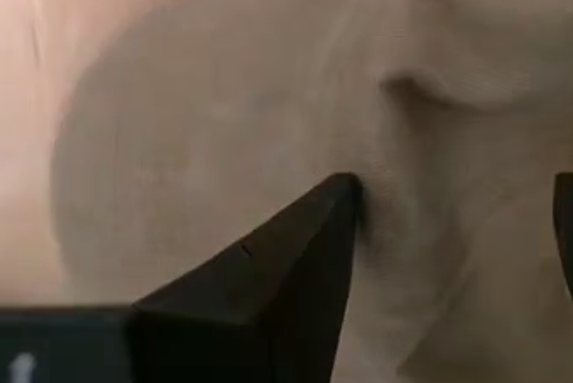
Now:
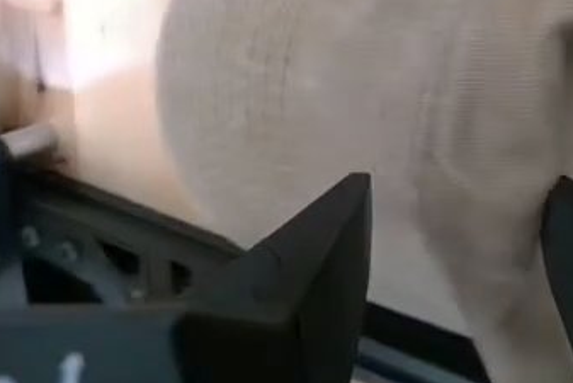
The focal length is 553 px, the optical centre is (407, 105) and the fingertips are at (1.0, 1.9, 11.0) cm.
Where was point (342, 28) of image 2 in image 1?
[229, 123]
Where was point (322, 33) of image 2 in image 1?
[210, 130]
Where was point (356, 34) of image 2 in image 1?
[242, 128]
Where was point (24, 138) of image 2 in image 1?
out of view
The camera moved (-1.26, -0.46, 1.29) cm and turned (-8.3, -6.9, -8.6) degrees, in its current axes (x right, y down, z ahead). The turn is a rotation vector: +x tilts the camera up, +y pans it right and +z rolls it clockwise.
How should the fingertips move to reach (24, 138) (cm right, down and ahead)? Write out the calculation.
Match in image 1: out of view, so can't triangulate
Depth by eye ≈ 21.9 cm
Right of the camera ≈ -15.4 cm
Down from the camera ≈ 1.3 cm
Offset = (right, down, depth) - fingertips = (-15.4, 1.3, 21.9) - (1.0, 1.9, 11.0) = (-16.4, -0.6, 10.9) cm
Between the fingers? no
